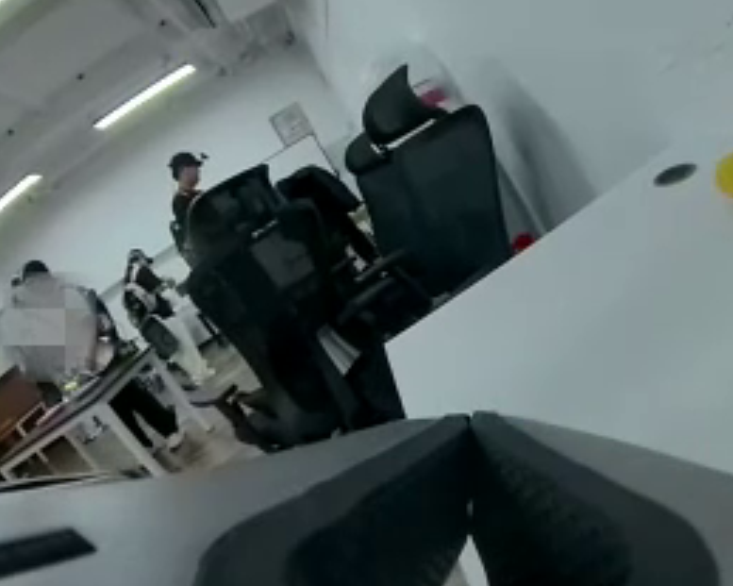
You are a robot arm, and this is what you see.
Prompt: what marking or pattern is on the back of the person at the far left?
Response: A pixelated, blocky blurred patch

Prompt: How far away does the small dark disc at pixel (672, 174) sit from the point where this was shot, in feet? Just the number.
Response: 1.7

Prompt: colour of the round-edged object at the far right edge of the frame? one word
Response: Yellow

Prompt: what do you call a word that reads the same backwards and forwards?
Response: A palindrome

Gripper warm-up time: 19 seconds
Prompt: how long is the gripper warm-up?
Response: 19 seconds

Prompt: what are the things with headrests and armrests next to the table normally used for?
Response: They're office chairs, used for sitting at a desk.

